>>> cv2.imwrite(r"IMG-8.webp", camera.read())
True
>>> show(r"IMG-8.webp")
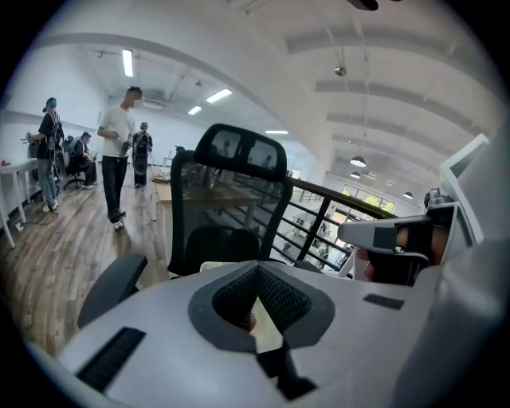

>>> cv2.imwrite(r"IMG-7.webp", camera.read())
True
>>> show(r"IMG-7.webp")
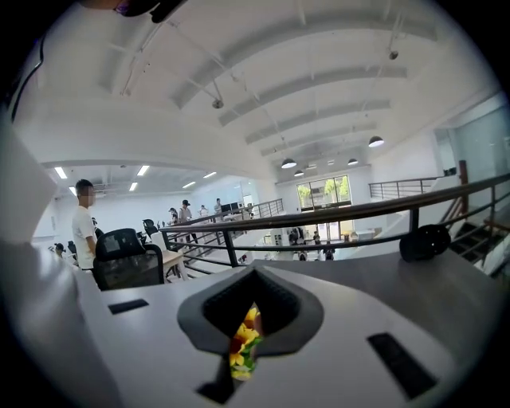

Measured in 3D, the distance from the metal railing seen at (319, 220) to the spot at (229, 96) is 316.9 centimetres.
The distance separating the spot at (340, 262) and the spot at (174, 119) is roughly 331.4 centimetres.
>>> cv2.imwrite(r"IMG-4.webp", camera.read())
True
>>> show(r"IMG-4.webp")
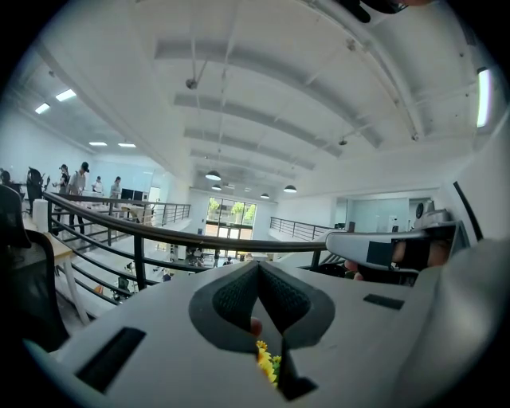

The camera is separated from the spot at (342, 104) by 181.6 centimetres.
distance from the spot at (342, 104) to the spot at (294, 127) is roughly 143.4 centimetres
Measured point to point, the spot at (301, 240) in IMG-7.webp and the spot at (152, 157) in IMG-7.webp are 746.1 centimetres apart.
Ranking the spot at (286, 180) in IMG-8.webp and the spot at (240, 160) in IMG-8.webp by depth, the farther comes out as the spot at (286, 180) in IMG-8.webp.
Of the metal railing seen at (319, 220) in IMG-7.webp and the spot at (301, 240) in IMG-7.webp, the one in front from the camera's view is the metal railing seen at (319, 220) in IMG-7.webp.
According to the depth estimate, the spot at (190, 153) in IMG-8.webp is 38.1 centimetres from the camera.
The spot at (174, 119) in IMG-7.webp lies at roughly 188.6 centimetres from the camera.
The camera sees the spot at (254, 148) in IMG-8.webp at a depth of 42.8 centimetres.
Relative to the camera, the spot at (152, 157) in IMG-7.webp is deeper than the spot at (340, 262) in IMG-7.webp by 103.8 centimetres.
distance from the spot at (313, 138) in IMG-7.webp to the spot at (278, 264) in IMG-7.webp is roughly 534.8 centimetres
